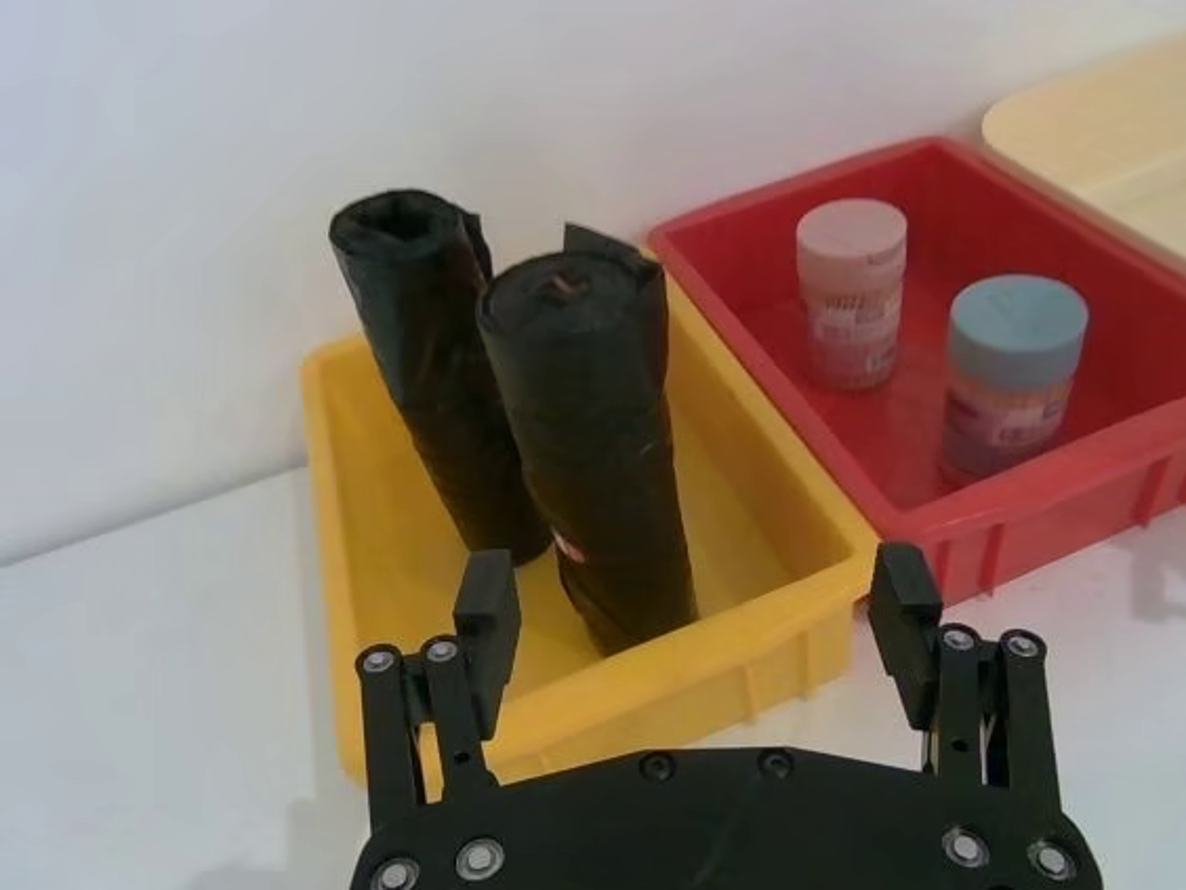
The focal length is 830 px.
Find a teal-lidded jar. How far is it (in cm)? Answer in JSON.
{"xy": [1016, 327], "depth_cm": 31.8}
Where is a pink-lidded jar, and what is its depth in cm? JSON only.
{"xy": [852, 238], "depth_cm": 38.1}
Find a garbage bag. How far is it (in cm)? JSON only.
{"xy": [413, 253], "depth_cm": 26.7}
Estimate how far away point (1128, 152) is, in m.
0.523
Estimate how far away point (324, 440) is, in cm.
36.7
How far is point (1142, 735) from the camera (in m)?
0.291
